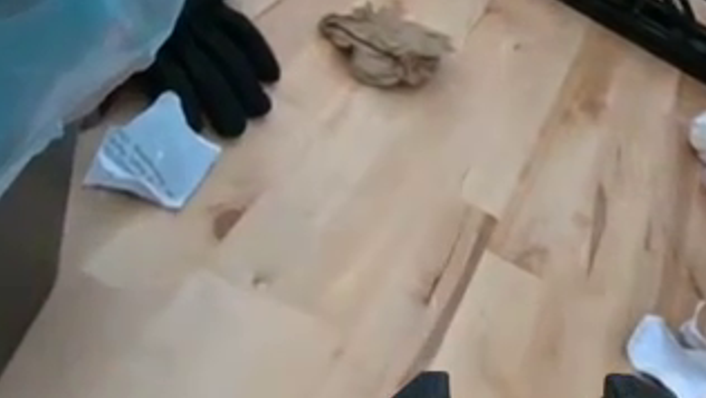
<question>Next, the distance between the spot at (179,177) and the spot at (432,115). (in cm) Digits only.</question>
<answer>19.5</answer>
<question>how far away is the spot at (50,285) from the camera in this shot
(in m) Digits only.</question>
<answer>0.358</answer>
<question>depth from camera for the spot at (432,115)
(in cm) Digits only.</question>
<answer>53.3</answer>
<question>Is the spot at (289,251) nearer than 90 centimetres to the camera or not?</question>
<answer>yes</answer>
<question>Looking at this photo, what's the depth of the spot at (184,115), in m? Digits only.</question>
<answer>0.434</answer>
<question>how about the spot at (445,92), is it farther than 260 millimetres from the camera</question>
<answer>yes</answer>
